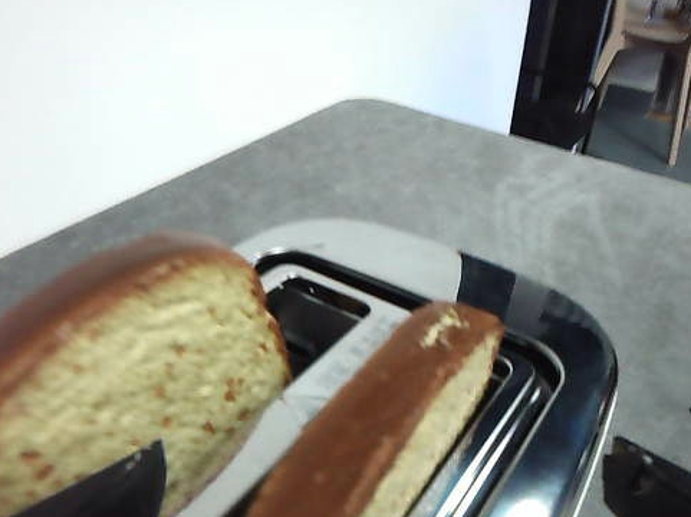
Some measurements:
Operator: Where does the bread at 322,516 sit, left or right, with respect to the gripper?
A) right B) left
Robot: B
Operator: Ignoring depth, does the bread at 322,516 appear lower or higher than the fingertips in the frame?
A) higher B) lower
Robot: B
